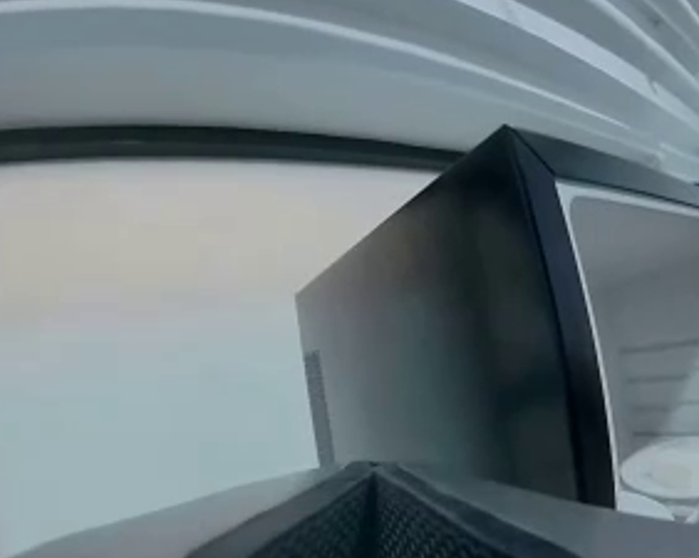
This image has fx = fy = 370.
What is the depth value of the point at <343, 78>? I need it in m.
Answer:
0.846
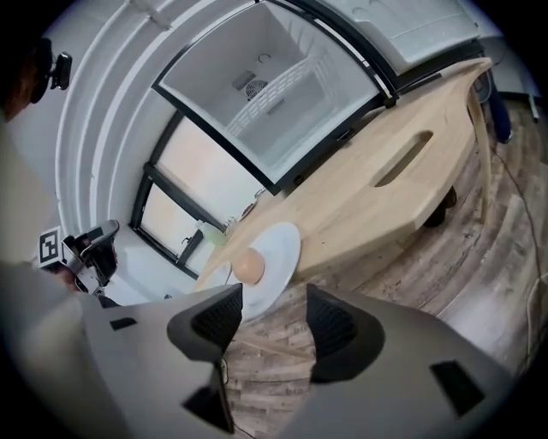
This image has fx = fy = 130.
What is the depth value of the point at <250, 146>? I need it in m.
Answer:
0.427
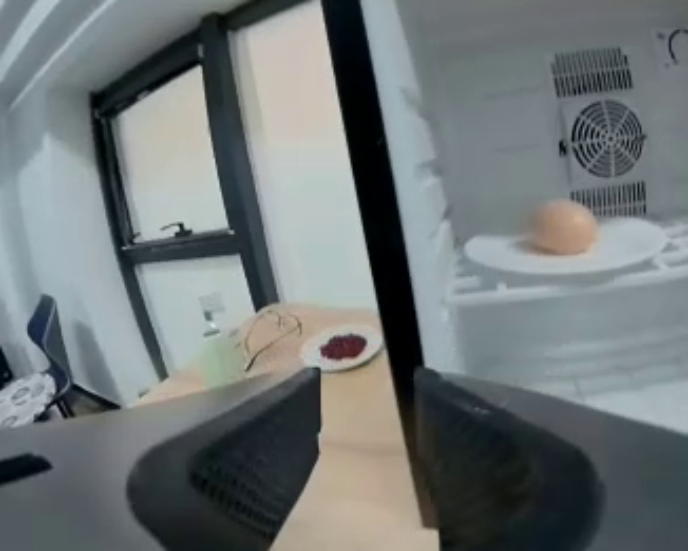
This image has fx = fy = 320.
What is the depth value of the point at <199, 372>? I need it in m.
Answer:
0.610
